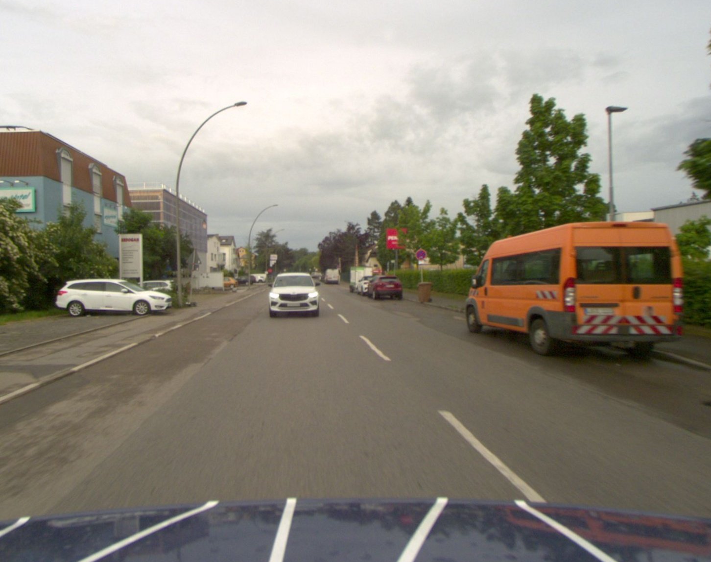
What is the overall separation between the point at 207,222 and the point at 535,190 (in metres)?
64.2

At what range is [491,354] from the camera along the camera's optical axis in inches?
398

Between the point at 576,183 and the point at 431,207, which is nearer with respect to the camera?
the point at 576,183

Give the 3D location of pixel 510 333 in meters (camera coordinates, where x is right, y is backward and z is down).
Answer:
(3.34, -10.57, 1.17)

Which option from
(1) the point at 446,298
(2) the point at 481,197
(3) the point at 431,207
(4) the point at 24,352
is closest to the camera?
(4) the point at 24,352

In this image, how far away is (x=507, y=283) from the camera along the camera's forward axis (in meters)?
11.5

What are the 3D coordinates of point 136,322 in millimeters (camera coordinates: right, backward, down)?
(-7862, -14889, 1480)

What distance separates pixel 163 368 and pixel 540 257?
7580 millimetres

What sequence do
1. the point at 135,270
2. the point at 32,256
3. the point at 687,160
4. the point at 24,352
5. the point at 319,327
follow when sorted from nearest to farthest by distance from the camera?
the point at 24,352 → the point at 687,160 → the point at 319,327 → the point at 32,256 → the point at 135,270

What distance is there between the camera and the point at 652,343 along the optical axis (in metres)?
8.56

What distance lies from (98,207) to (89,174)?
2686 millimetres

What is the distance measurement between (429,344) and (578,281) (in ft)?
12.8

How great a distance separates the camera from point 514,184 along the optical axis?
66.2 feet

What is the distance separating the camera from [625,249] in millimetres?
8533

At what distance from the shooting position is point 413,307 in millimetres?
23969

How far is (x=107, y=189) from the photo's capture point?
34297 mm

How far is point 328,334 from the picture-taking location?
12.6 m

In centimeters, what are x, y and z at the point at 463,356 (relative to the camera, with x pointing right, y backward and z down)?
(213, -966, 157)

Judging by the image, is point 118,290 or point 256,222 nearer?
point 118,290

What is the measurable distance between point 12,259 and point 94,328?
6.51 m

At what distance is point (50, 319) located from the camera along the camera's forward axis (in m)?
16.3

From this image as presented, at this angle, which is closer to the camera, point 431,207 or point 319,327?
point 319,327

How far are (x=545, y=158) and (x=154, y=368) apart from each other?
16.8 m
